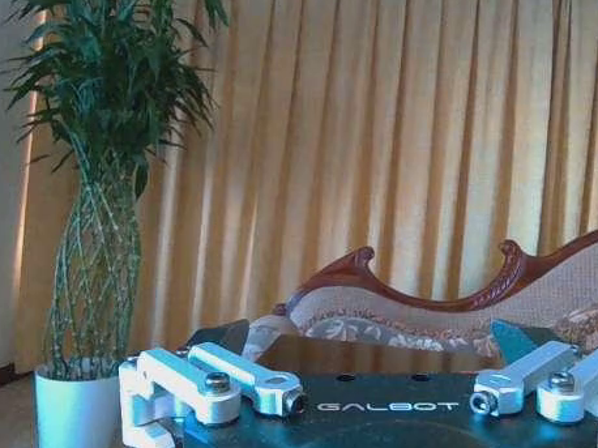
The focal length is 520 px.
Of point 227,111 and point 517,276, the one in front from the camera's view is point 517,276.
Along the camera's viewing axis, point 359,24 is 8.3 ft out.
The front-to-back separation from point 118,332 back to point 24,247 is 2.3 ft.
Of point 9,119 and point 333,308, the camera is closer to point 333,308.
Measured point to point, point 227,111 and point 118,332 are 3.9 ft apart.
